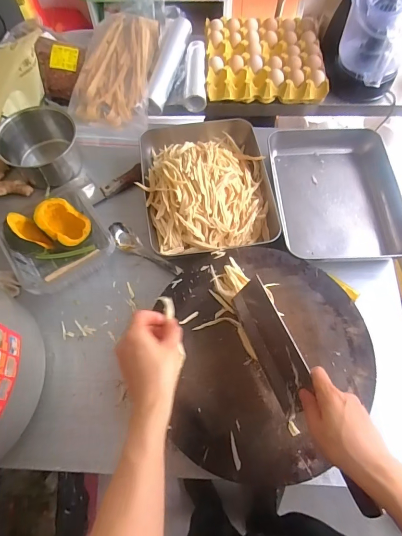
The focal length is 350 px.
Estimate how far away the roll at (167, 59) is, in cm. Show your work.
Opposite edges: (182, 16), (148, 114)
Actual size ≈ 26.0 cm
Apparent size = √((182 − 148)² + (114 − 16)²) = 104 px
Depth = focal length × actual size ÷ apparent size = 350 × 26.0 ÷ 104 = 87.5 cm
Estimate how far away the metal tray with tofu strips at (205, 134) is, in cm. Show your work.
Opposite edges: (143, 184), (271, 184)
Actual size ≈ 24.7 cm
Apparent size = 271 − 143 = 128 px
Depth = focal length × actual size ÷ apparent size = 350 × 24.7 ÷ 128 = 67.5 cm
